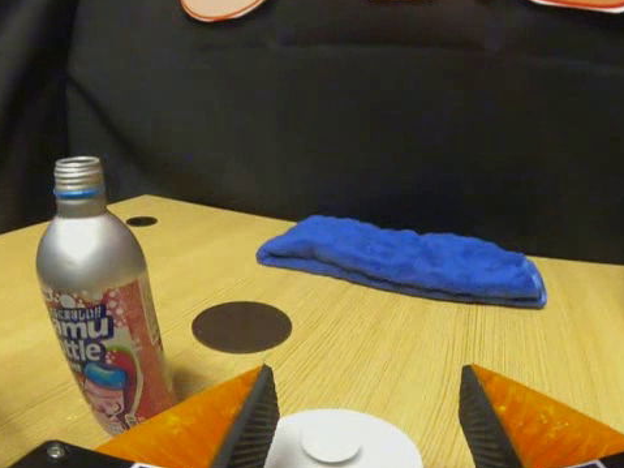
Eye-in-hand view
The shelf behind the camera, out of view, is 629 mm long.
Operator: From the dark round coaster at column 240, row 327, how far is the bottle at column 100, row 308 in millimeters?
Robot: 216 millimetres
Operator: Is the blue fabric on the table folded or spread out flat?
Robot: The blue fabric is folded.
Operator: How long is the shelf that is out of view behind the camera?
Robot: 629 mm
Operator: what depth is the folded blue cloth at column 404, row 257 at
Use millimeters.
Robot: 501 millimetres
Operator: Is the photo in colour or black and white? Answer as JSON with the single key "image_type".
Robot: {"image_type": "colour"}
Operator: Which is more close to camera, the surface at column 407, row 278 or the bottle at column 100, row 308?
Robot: the bottle at column 100, row 308
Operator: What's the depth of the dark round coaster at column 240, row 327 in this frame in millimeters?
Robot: 387 millimetres
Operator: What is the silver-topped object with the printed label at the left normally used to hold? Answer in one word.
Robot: Drink
